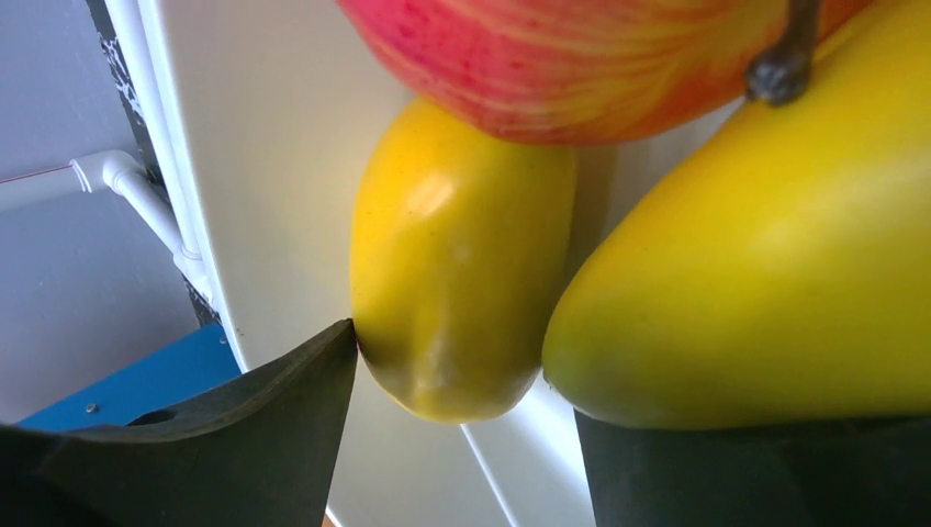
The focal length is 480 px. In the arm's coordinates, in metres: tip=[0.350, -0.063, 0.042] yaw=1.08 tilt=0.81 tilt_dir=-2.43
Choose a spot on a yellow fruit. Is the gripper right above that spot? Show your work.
Yellow fruit: pixel (463, 202)
Where the gripper would land: (460, 329)
Offset right in the image ~ 0.021 m
Offset up in the image ~ 0.059 m
Image right, in the arm's axes = (cos(yaw), sin(yaw)) = (cos(1.08), sin(1.08)) = (0.471, 0.882)
Image up, in the arm's axes = (-sin(yaw), cos(yaw)) = (-0.882, 0.471)
Move = offset right * image right + offset up * image up = 0.021 * (0.471, 0.882) + 0.059 * (-0.882, 0.471) = (-0.042, 0.046) m
Goal = tip + move = (0.350, -0.063) + (-0.042, 0.046) = (0.308, -0.017) m
Distance to move = sqrt((-0.042)**2 + 0.046**2) = 0.062 m
Lined up (within 0.02 m)? 0.062 >= 0.02, so no
